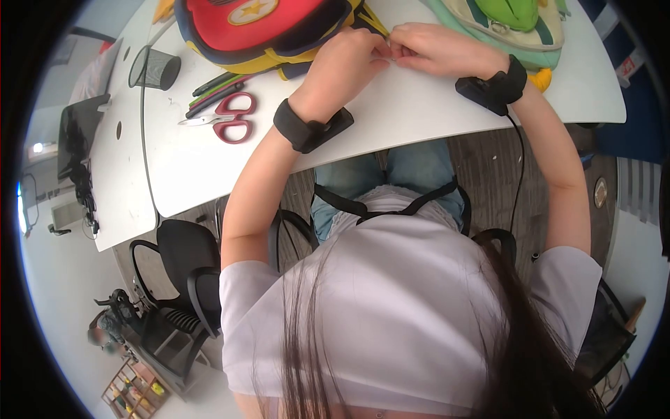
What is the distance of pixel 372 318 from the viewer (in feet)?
0.478

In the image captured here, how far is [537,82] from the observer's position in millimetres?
166

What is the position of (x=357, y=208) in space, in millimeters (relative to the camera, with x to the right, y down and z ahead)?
(13, 3, 351)

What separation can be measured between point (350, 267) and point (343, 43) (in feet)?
0.698

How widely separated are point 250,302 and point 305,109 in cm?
19.9

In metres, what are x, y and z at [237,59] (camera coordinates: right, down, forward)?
(-0.125, -0.166, 0.175)

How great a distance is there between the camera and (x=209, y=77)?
0.273m

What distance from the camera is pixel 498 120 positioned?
0.228 meters

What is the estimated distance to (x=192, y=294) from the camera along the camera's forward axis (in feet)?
1.727

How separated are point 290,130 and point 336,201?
9.44 inches

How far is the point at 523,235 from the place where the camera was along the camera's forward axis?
88.0cm

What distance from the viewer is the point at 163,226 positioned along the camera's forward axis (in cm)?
74.3

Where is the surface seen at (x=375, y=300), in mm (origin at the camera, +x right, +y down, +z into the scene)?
(20, 74, 157)

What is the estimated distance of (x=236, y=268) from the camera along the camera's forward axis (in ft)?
0.705

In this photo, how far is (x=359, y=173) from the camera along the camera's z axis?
0.474 meters
